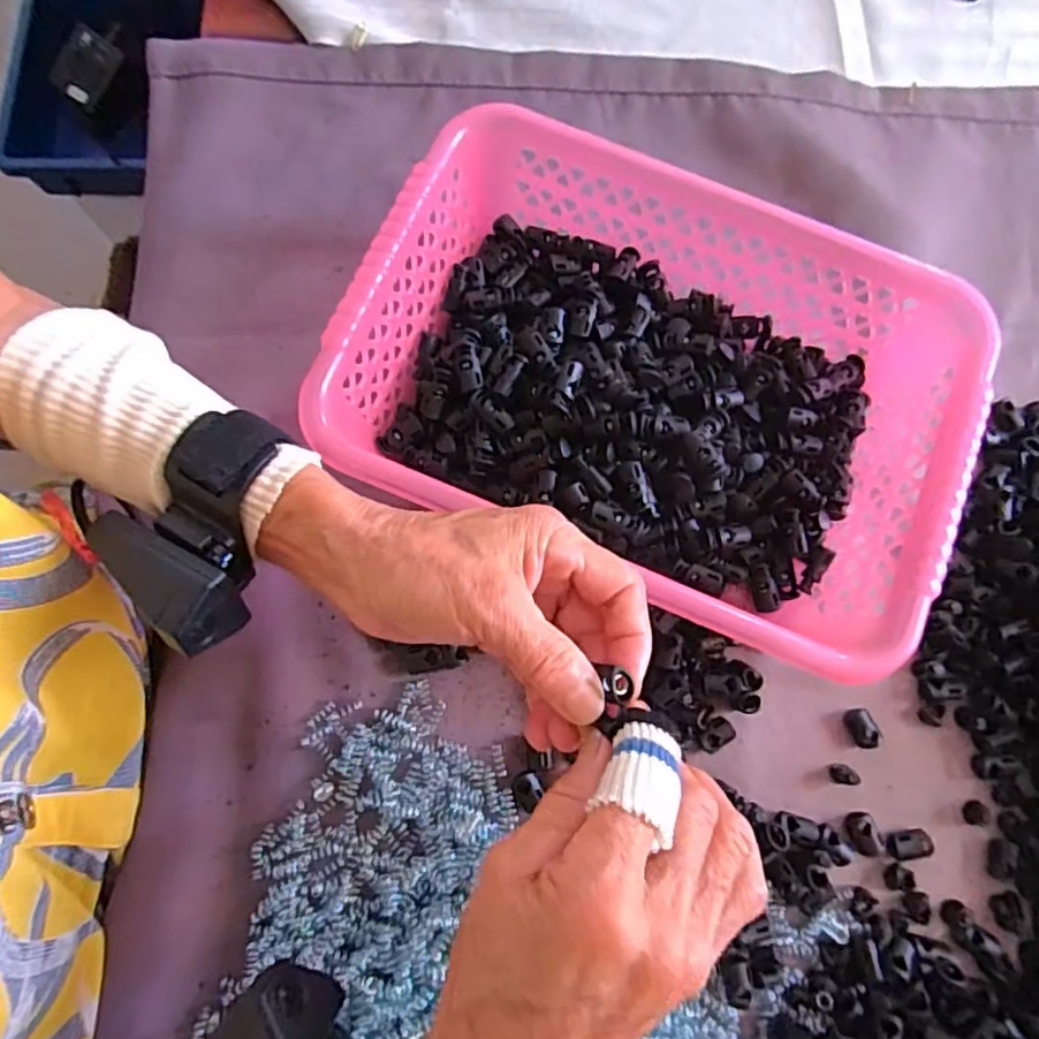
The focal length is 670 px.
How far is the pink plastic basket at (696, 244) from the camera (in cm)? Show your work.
Edge pixels: (360, 265), (965, 506)
Real size ≈ 35.1 cm
Size in the image = √((965 - 360)² + (506 - 265)²) = 651 px
Depth = focal length · real size / size in the image = 670 · 35.1 / 651 = 36.1 cm
